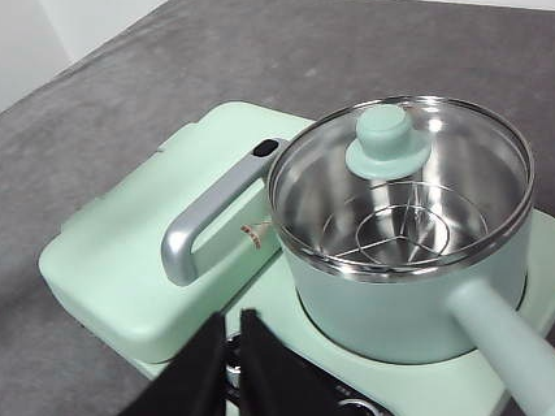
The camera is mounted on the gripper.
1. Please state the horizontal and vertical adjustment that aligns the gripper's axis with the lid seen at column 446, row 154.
right by 5.6 inches, then down by 1.8 inches
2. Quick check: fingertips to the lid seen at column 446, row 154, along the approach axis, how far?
approx. 10.5 inches
